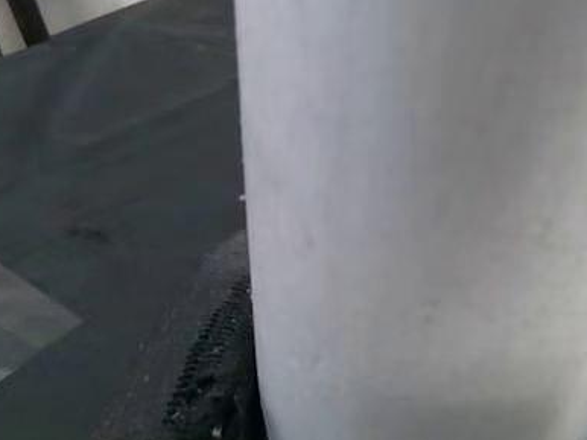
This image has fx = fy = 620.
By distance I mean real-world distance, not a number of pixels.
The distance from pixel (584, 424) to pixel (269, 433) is 3.1 cm.
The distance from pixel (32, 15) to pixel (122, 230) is 75.9 cm.
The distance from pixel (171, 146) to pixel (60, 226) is 7.5 cm.
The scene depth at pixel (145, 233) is 27.0 cm.
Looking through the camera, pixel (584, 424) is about 5.9 cm away.
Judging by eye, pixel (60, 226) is 27.6 cm from the camera.
